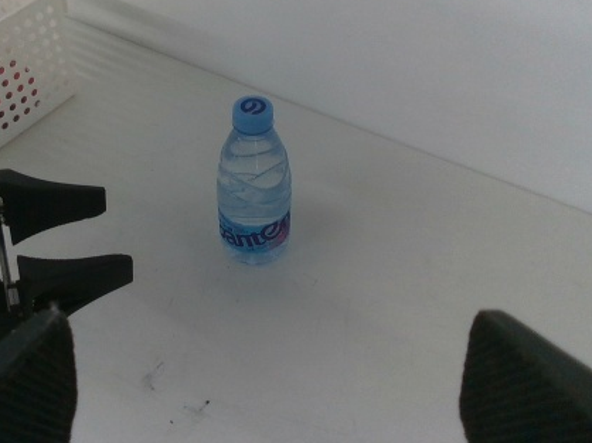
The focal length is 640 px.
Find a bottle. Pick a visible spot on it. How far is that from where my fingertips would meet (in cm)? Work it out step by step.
Where the fingertips would meet: at (270, 358), depth: about 11.9 cm
Bottle: at (252, 174), depth: about 50.8 cm
Forward = object depth - fingertip depth = 50.8 - 11.9 = 38.9 cm
Right of the fingertips: about 0.7 cm
Down from the fingertips: about -4.2 cm
Distance = sqrt(forward^2 + right^2 + down^2) = sqrt(38.9^2 + 0.7^2 + (-4.2)^2) = 39.1 cm
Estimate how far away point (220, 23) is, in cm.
75.1
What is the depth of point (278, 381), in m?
0.516
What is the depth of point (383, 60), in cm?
65.7
